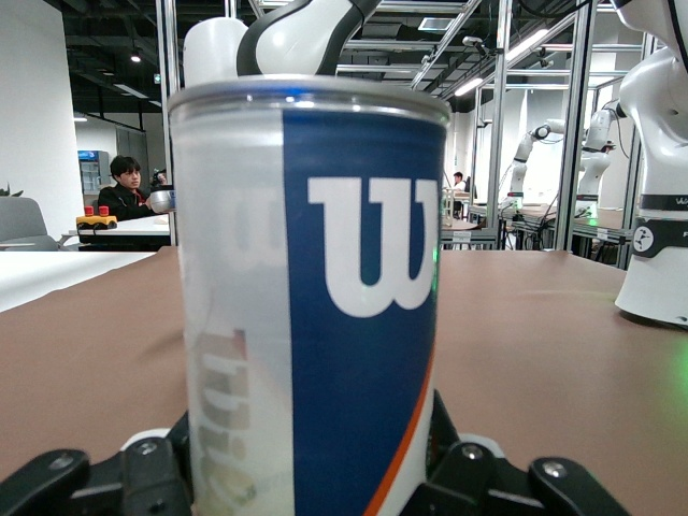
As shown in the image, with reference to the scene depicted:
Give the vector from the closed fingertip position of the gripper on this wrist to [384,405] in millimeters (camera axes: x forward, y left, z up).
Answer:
(-66, -19, 28)

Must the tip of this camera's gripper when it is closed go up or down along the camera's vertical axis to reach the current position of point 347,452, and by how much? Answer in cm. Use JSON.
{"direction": "up", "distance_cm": 1.8}

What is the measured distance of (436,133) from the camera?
9.5 cm

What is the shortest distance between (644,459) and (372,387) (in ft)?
1.012

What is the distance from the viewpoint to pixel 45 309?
2.140 ft

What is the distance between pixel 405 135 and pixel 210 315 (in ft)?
0.194

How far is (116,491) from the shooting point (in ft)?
0.318

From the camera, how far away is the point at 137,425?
335 mm

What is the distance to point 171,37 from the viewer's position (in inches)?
44.32

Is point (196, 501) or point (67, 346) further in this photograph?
point (67, 346)

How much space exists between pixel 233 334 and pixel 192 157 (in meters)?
0.040

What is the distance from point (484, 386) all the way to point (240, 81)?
1.280 ft

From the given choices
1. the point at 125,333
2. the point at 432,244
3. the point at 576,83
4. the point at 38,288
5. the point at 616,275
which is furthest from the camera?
the point at 576,83

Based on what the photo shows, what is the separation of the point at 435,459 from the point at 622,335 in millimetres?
533

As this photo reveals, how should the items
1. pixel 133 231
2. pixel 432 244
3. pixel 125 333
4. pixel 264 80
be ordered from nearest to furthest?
pixel 264 80 < pixel 432 244 < pixel 125 333 < pixel 133 231

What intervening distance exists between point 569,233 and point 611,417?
973mm

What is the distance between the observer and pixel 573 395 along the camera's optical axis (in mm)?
387

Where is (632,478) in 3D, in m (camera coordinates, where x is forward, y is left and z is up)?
(0.276, -0.190, -0.144)

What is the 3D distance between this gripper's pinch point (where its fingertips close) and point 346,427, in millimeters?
74

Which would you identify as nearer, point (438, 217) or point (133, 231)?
point (438, 217)

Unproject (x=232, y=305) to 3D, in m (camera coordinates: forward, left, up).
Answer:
(0.092, 0.025, -0.009)

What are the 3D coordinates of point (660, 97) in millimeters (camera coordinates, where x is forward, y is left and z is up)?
(549, -416, 220)

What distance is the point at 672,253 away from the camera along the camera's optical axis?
0.553 meters

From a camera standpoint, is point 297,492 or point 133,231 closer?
point 297,492

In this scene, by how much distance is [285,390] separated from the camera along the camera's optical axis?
92 millimetres

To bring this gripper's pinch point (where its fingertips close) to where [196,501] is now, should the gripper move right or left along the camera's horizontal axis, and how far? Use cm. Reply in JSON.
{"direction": "left", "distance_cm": 3.1}

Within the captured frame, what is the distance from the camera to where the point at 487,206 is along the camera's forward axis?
6.329 ft
